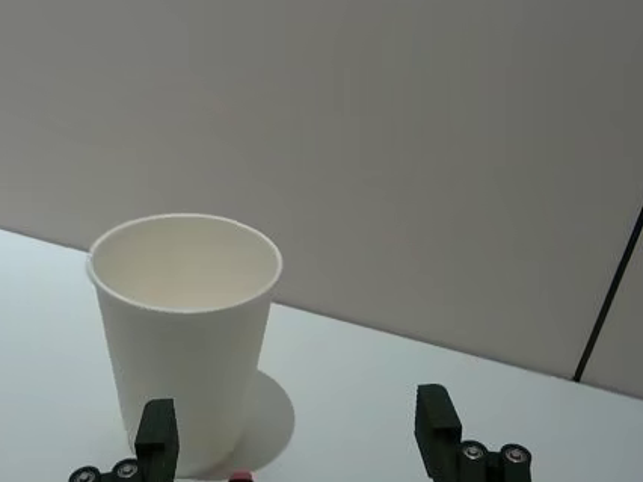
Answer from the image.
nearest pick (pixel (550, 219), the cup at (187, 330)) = the cup at (187, 330)
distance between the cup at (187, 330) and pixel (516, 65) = 21.3 centimeters
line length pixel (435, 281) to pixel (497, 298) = 3.9 centimeters
